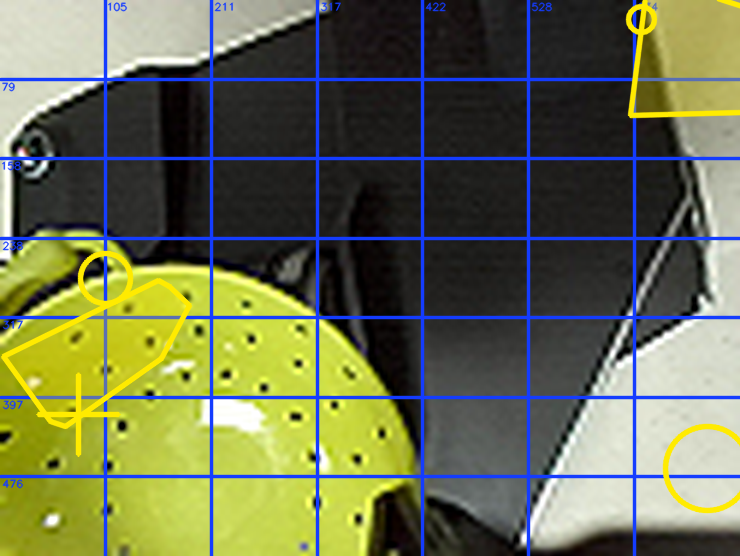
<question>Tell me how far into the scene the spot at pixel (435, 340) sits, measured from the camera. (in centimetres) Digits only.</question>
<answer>39.2</answer>
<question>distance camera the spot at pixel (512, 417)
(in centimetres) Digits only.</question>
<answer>37.0</answer>
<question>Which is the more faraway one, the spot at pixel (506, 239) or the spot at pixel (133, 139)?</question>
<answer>spot at pixel (133, 139)</answer>
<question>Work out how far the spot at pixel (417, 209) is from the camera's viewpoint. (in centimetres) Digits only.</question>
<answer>40.7</answer>
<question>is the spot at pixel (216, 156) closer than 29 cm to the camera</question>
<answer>no</answer>
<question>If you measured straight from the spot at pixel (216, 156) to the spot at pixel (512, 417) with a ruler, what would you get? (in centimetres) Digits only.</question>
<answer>37.1</answer>
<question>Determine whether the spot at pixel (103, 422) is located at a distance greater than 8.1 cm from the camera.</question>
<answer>yes</answer>
